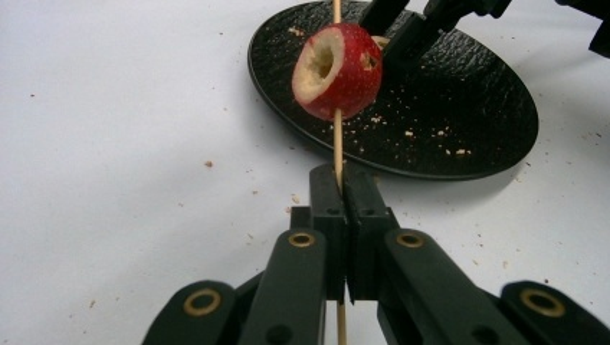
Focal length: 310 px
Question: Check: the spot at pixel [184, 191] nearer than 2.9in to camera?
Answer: Nope.

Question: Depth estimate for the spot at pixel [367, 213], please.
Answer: 78mm.

